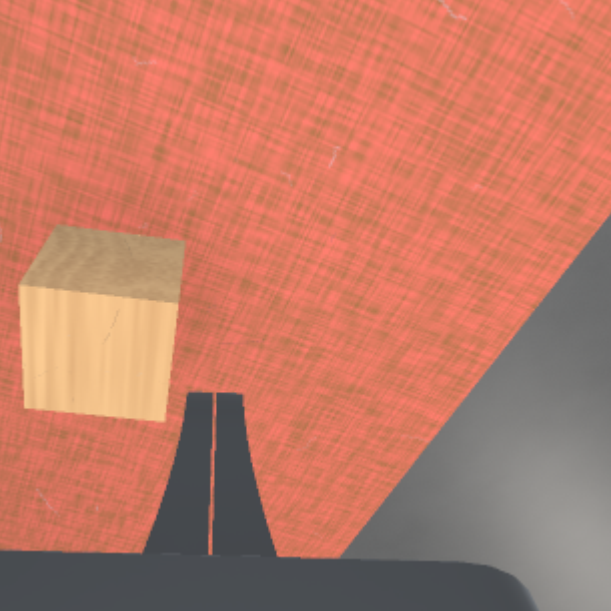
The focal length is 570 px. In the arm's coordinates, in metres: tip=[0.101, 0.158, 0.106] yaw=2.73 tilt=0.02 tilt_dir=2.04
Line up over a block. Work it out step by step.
Block: at (101, 323)
Where the gripper would land: (215, 280)
Gap right in the picture: about -0.031 m
Gap up in the picture: about 0.007 m (as if seen from straight overhead; perspective puts the point's pixel below the landing spot)
Picture right, in the arm's axes = (cos(yaw), sin(yaw)) = (cos(2.73), sin(2.73)) = (-0.916, 0.400)
Picture up, in the arm's axes = (-sin(yaw), cos(yaw)) = (-0.400, -0.916)
Move = gap right * picture right + gap up * picture up = -0.031 * (-0.916, 0.400) + 0.007 * (-0.400, -0.916) = (0.026, -0.019) m
New position = tip + move = (0.101, 0.158) + (0.026, -0.019) = (0.127, 0.139) m
Length of the move = sqrt(0.026^2 + (-0.019)^2) = 0.032 m
Already lined up (within 0.02 m)? 0.032 >= 0.02, so no
